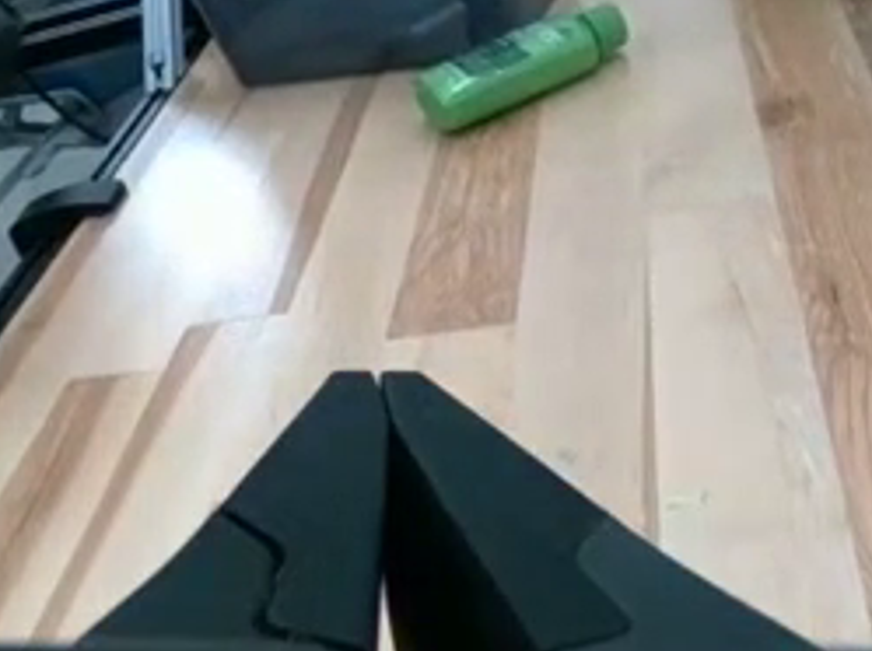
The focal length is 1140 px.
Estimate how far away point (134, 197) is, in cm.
58.6
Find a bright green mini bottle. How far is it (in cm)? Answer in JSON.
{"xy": [562, 47], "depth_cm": 51.7}
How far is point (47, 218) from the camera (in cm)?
59.1
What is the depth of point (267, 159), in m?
0.57
